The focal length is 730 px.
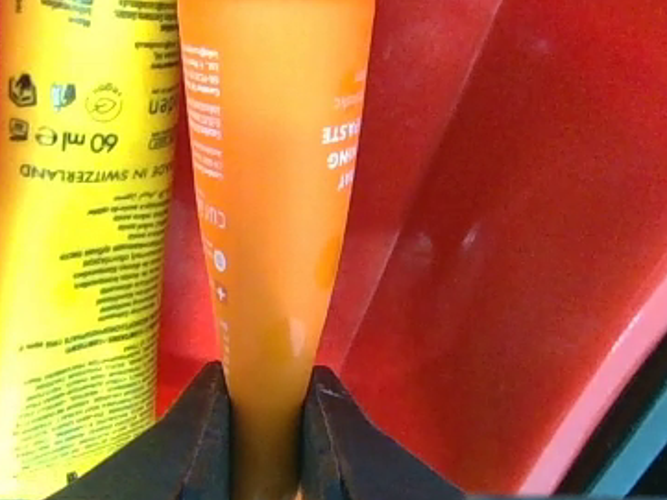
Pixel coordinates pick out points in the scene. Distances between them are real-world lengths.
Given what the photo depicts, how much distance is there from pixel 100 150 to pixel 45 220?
0.62 inches

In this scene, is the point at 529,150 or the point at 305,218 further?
the point at 529,150

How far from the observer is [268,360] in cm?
11.8

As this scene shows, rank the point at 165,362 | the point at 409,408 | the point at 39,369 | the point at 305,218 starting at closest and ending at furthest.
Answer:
the point at 305,218, the point at 39,369, the point at 409,408, the point at 165,362

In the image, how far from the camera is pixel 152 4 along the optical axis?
4.45 inches

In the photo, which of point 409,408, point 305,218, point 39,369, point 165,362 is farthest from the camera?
point 165,362

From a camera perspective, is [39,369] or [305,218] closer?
[305,218]

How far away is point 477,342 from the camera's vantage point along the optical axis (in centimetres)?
14.0

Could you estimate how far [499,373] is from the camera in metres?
0.133

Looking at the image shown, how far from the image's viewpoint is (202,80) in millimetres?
101

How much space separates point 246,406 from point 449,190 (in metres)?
0.070

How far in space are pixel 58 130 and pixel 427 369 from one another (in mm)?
87

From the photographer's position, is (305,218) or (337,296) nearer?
(305,218)

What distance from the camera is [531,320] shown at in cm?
12.9

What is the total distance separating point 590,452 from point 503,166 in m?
0.057

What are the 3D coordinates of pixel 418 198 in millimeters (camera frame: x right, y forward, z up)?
(20, 176, 12)

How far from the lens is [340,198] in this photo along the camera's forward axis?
11.2 cm

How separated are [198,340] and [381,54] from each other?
83 mm

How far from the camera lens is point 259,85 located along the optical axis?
0.099 meters

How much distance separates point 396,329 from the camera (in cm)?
17.1

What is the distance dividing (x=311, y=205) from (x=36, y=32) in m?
0.050

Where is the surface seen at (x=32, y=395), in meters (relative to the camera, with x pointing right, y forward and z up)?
(-0.057, 0.133, -0.028)

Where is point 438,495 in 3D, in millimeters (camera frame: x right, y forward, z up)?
(11, 78, -27)
